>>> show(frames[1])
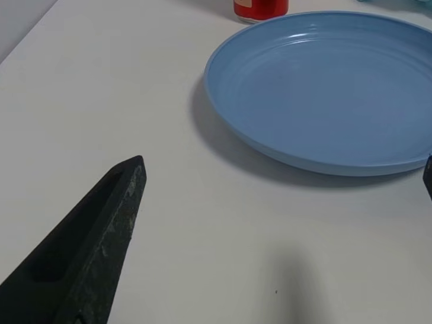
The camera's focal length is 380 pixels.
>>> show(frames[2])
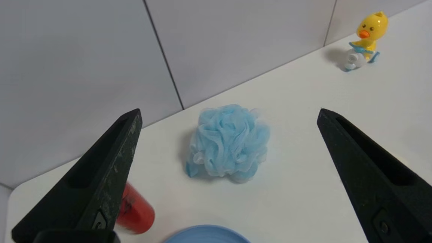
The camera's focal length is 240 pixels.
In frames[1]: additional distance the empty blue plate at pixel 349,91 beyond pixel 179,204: 2.3in
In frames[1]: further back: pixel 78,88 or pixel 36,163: pixel 78,88
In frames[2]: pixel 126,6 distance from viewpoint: 14.4in
